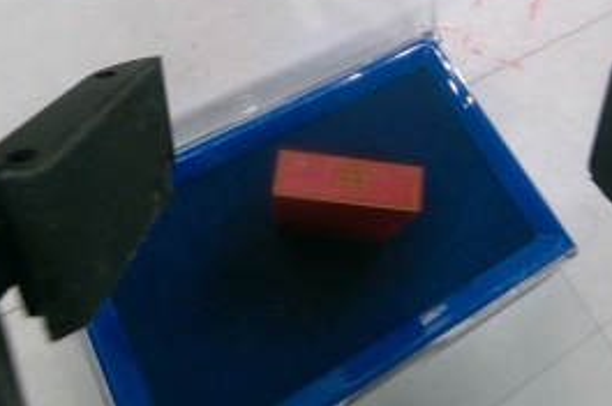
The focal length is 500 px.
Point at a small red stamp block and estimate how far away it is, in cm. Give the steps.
Location: (342, 197)
Opposite edges: (272, 189), (422, 206)
Apparent size = √((422 - 272)² + (206 - 189)²) = 151 px
Actual size ≈ 3.5 cm
Depth = focal length × actual size / apparent size = 500 × 3.5 / 151 = 11.6 cm
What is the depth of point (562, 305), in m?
0.161
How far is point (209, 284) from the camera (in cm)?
13.9
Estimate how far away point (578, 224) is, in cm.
17.1
